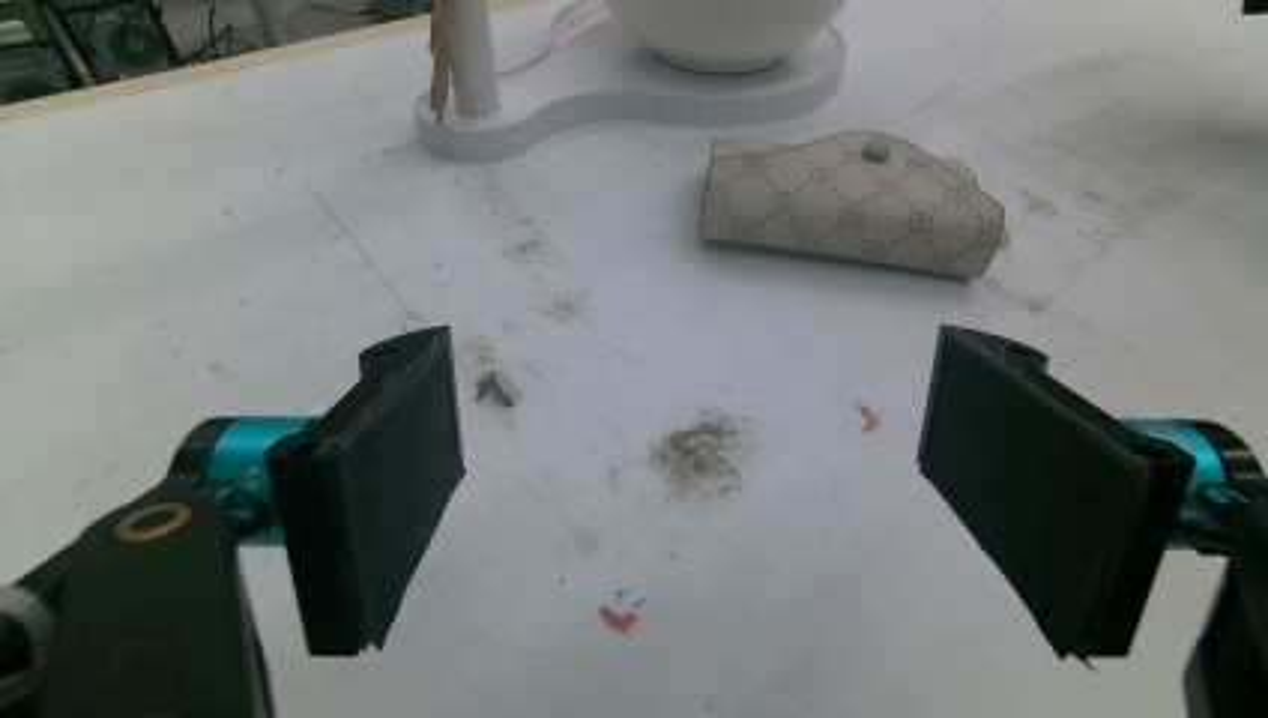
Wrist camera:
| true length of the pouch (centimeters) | 10.7 |
